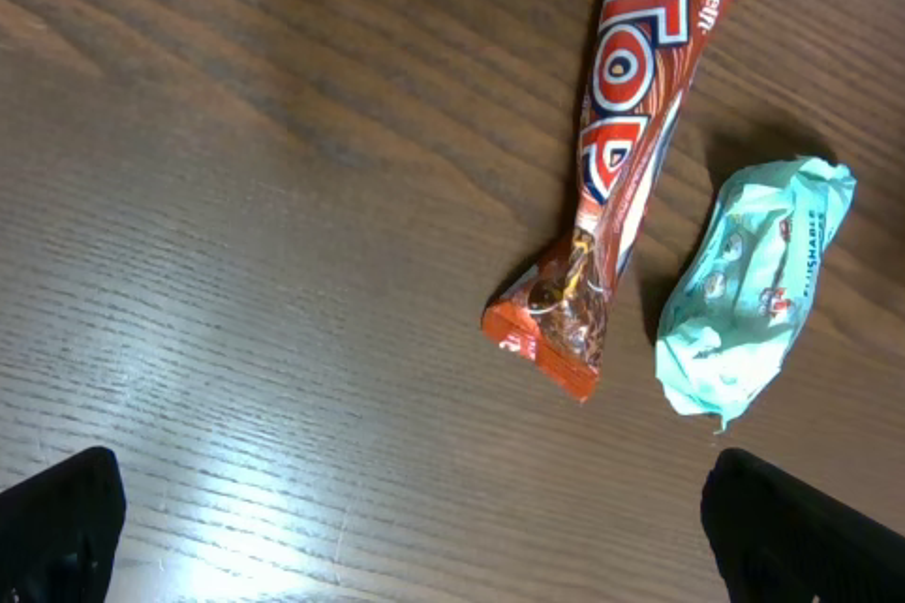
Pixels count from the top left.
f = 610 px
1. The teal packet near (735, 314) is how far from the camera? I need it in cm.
24.3 centimeters
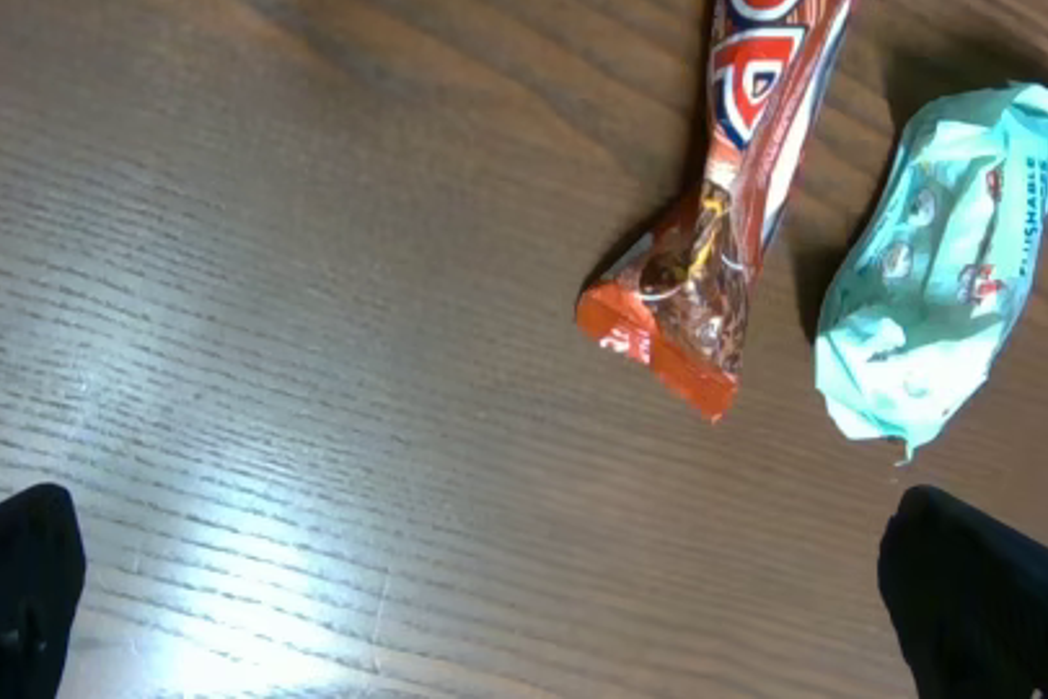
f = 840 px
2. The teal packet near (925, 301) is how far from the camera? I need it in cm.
24.3 centimeters
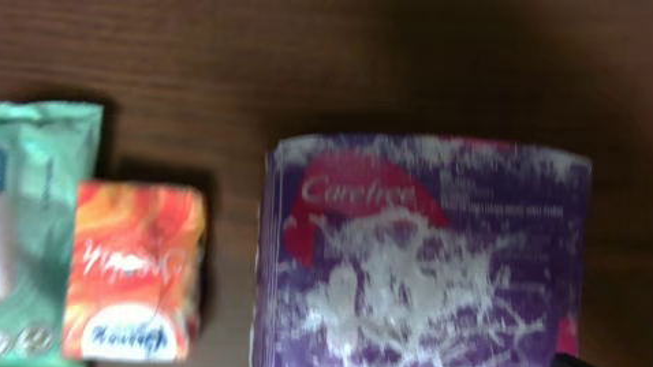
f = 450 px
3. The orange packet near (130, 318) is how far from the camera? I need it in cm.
17.6 centimeters
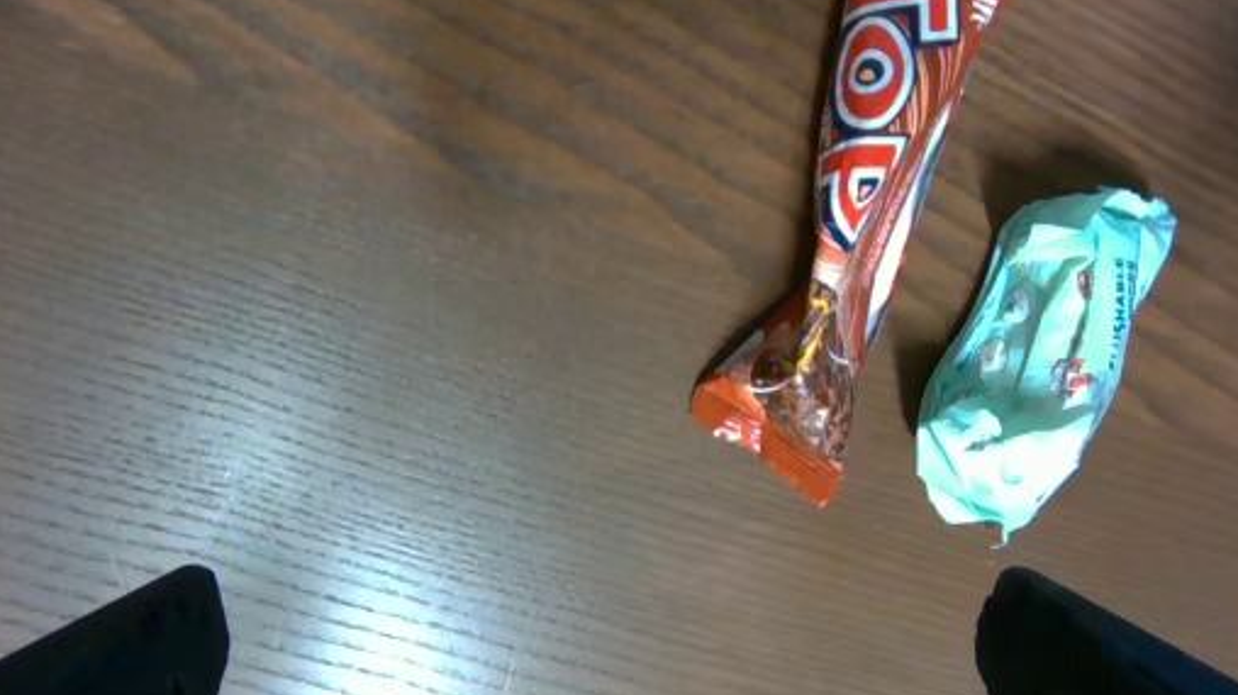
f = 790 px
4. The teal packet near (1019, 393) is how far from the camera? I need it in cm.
24.3 centimeters
